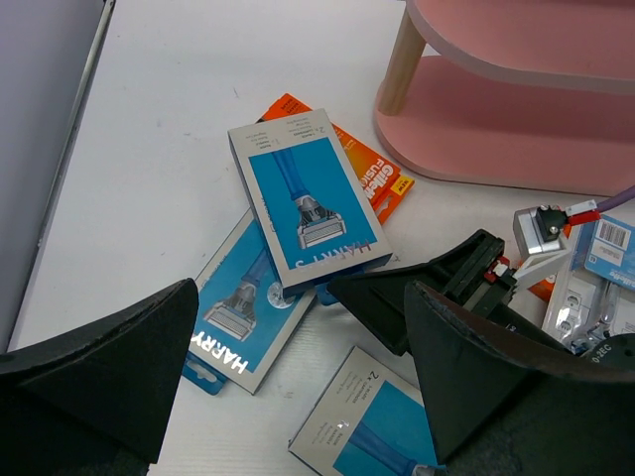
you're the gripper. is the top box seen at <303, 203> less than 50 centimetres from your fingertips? yes
